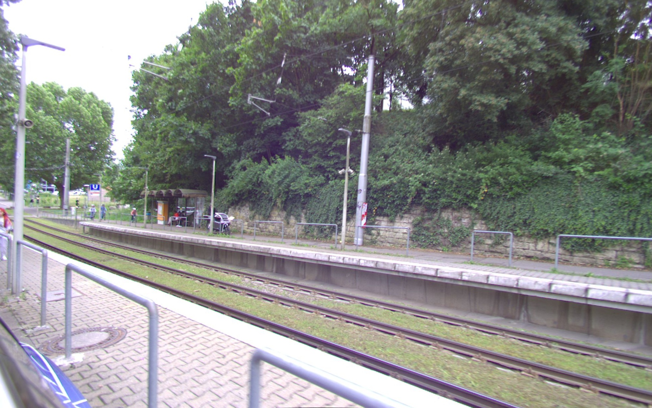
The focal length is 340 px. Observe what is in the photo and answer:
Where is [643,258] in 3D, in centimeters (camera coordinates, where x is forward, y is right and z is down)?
(869, 828, 138)

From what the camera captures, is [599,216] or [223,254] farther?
[223,254]

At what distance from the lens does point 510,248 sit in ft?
35.1

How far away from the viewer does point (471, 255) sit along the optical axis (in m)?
11.3

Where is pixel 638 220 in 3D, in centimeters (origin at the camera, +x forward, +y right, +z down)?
(875, 821, 44)

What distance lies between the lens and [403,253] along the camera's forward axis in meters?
11.9

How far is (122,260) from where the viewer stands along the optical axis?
55.6 feet

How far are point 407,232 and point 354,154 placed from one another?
508 cm

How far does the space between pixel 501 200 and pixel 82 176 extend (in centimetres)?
6664

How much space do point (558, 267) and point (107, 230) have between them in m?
27.5

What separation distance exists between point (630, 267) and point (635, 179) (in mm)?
2247

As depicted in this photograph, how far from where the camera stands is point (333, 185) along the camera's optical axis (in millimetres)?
15870

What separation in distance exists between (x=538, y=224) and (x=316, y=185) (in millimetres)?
9356

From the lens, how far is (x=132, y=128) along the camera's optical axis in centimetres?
3992

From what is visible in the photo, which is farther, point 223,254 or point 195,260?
point 195,260

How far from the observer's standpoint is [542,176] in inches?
411

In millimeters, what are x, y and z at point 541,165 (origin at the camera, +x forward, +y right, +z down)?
(10307, 6718, -1094)

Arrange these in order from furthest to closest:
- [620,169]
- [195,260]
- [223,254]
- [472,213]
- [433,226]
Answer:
1. [195,260]
2. [223,254]
3. [433,226]
4. [472,213]
5. [620,169]

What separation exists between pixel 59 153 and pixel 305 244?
2414 inches

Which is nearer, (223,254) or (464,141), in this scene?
(464,141)

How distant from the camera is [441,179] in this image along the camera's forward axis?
12.3 metres

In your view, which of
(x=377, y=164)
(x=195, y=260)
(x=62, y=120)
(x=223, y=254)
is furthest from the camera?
(x=62, y=120)

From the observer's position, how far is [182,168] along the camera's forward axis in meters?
25.3
